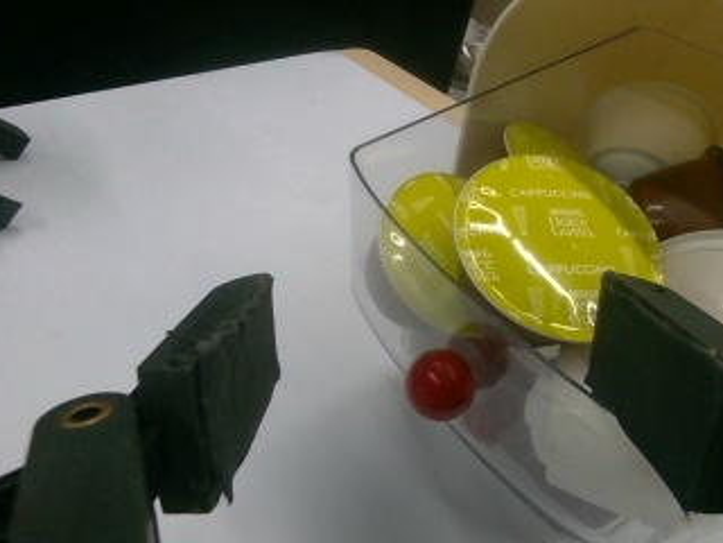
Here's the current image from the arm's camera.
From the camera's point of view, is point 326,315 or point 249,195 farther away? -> Point 249,195
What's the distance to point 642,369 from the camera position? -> About 78 millimetres
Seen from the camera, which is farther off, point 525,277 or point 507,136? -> Point 507,136
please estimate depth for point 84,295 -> About 286 millimetres
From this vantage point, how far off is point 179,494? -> About 71 millimetres
